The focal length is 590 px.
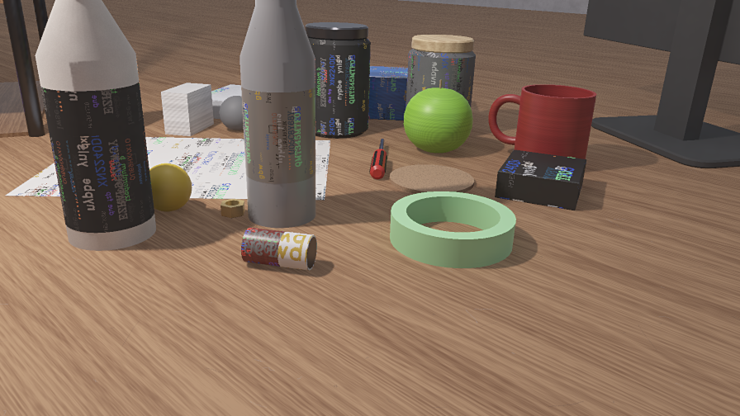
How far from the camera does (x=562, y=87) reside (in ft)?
2.283

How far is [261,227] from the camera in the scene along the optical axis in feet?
1.650

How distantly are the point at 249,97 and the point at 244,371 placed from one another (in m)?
0.229

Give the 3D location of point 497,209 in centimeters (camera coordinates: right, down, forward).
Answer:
(10.6, 0.1, 49.2)

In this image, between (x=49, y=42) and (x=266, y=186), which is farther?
(x=266, y=186)

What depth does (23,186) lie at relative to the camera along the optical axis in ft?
1.887

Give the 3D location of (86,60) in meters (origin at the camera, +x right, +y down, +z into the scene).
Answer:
(-0.193, -0.100, 0.403)

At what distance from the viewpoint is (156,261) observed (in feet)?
1.446

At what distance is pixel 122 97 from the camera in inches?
16.78

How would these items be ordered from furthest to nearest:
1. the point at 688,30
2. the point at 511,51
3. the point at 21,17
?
1. the point at 511,51
2. the point at 688,30
3. the point at 21,17

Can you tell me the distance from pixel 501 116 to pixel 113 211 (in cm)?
62.8

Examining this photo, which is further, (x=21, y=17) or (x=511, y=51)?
(x=511, y=51)

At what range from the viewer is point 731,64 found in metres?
1.541

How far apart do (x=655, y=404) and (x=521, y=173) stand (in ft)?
0.959

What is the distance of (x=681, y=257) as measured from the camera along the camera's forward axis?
471 mm

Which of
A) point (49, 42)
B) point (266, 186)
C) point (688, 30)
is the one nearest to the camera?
point (49, 42)

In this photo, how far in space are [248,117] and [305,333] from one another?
19.8cm

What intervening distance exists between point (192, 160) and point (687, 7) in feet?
2.091

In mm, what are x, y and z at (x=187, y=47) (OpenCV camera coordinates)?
(-477, -421, 1555)

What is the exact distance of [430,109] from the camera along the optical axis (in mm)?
677

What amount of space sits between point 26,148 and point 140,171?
33.1 cm

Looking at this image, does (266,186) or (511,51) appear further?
(511,51)

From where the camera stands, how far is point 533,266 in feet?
1.479
